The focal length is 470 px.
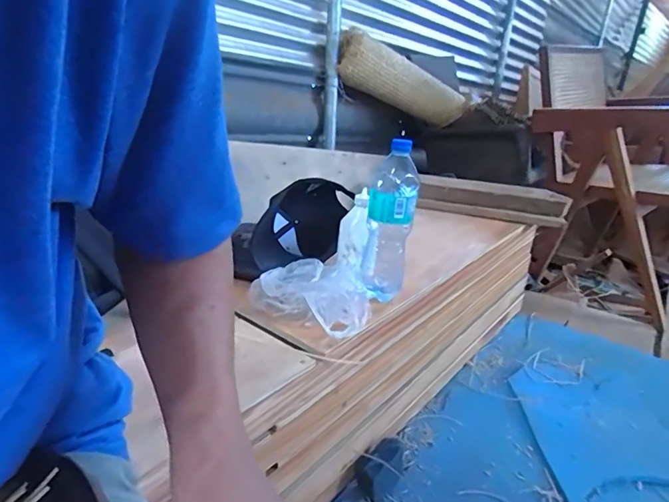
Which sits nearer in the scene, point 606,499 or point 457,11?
point 606,499

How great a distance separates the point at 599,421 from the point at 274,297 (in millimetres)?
775

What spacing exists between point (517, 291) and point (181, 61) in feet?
4.792

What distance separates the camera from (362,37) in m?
1.526

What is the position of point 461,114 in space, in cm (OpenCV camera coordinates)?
(47.8, -51.3, 174.7)

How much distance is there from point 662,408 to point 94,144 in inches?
50.81

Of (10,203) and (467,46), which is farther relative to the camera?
(467,46)

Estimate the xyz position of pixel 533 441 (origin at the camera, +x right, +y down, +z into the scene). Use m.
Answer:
(0.398, 0.381, 0.931)

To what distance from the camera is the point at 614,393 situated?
111.4cm

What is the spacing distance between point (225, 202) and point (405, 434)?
786 millimetres

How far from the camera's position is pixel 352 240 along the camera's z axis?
2.716 feet

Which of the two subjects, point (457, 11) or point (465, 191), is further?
point (457, 11)

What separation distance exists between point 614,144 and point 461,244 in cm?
77.3

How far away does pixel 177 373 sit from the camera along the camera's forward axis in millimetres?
270

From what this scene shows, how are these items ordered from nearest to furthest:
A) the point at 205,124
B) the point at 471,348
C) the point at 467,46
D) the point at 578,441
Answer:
the point at 205,124 → the point at 578,441 → the point at 471,348 → the point at 467,46

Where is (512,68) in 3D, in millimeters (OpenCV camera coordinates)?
(956, -977, 2501)

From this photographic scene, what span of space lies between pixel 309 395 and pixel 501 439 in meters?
0.502

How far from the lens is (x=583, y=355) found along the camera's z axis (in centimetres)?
127.4

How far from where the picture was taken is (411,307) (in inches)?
32.92

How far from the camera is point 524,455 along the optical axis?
35.31 inches

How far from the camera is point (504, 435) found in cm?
94.8

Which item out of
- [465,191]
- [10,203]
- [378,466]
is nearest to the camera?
[10,203]

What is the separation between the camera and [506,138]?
172.6 cm
